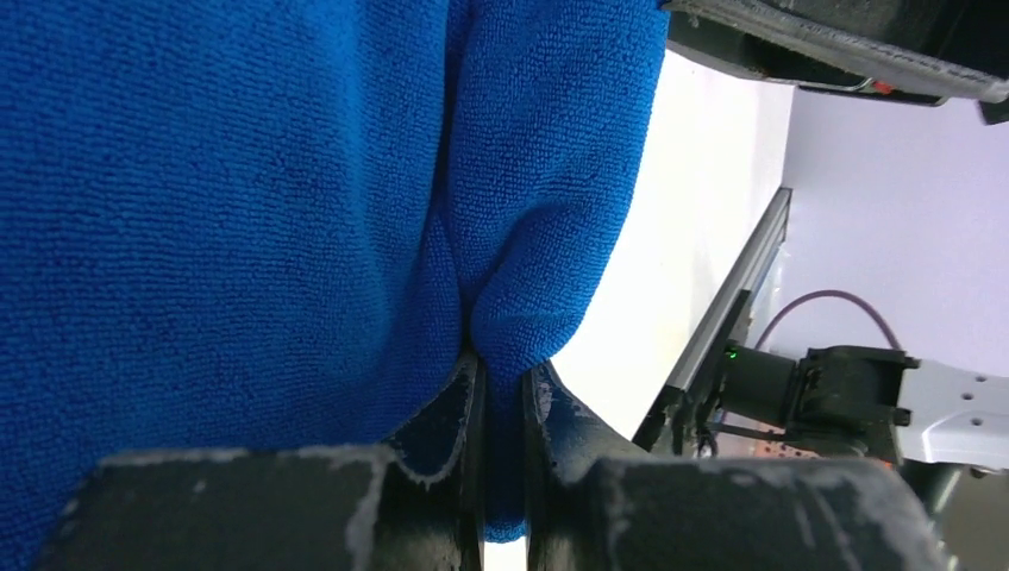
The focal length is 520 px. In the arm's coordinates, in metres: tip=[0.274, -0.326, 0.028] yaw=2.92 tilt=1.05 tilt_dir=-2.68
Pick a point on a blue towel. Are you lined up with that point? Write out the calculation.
Blue towel: pixel (317, 179)
Spot straight below the gripper: (480, 343)
Error right in the picture ≈ -0.049 m
Error up in the picture ≈ 0.053 m
Picture right, in the arm's axes = (cos(yaw), sin(yaw)) = (cos(2.92), sin(2.92)) = (-0.976, 0.220)
Picture up, in the arm's axes = (-sin(yaw), cos(yaw)) = (-0.220, -0.976)
Move = error right × picture right + error up × picture up = -0.049 × (-0.976, 0.220) + 0.053 × (-0.220, -0.976) = (0.036, -0.063) m
Target = tip + move = (0.274, -0.326) + (0.036, -0.063) = (0.310, -0.389) m
Length of the move = √(0.036² + (-0.063)²) = 0.073 m
Lined up (within 0.02 m)? 0.073 ≥ 0.02, so no
